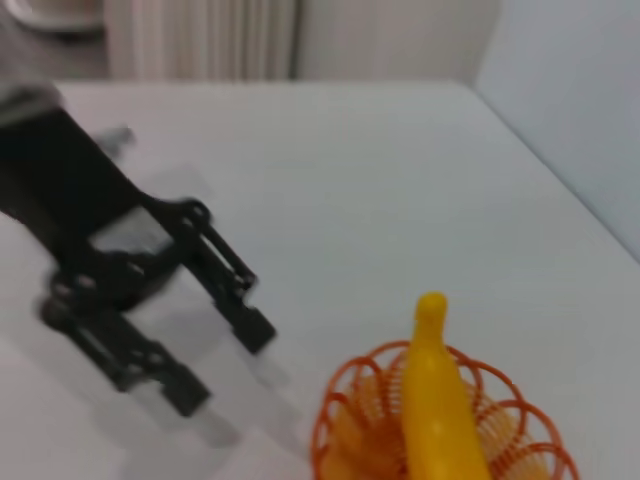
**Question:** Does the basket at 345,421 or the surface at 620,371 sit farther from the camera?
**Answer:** The surface at 620,371 is farther.

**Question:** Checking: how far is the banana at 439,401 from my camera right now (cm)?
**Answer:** Looks like 27.4 centimetres.

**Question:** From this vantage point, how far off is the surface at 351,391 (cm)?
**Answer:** Roughly 30.3 centimetres from the viewpoint.

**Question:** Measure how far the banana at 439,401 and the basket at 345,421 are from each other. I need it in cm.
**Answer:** Straight line: 5.1 centimetres.

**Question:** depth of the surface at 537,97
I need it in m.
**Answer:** 0.573 metres or so.

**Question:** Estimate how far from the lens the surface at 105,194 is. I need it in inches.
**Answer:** Approximately 10.2 inches.

